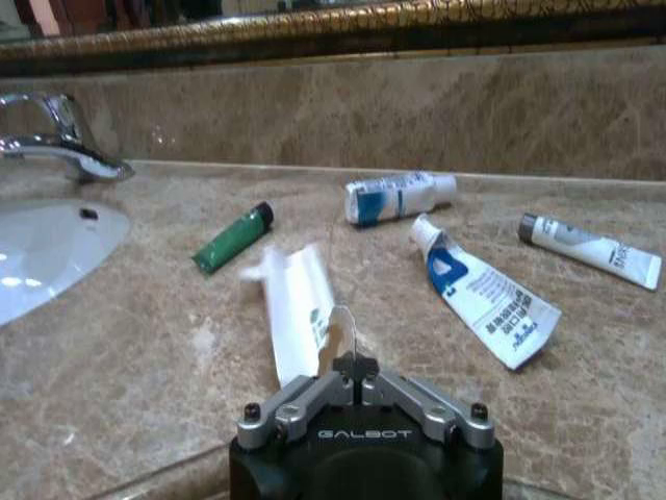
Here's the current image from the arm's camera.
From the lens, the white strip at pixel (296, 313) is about 286mm away.
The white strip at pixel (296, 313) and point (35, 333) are 261mm apart.
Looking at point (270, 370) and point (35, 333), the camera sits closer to point (270, 370).
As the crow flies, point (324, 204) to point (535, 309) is 283mm.
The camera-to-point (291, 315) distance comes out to 285mm.
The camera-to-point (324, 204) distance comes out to 472mm.
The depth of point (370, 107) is 507mm.
